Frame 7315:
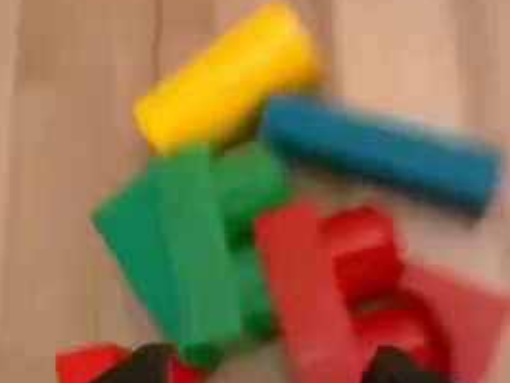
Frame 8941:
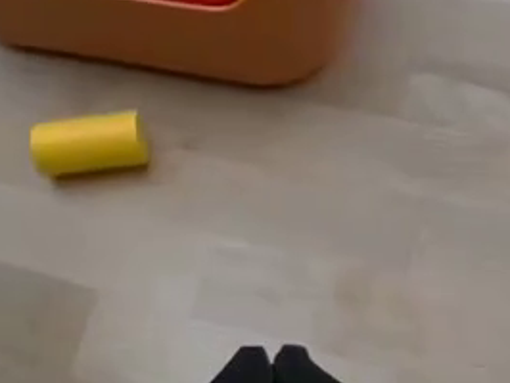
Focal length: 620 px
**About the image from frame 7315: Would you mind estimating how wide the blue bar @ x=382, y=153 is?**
2.0cm

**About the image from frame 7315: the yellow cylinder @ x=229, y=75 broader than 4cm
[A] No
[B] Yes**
[A]

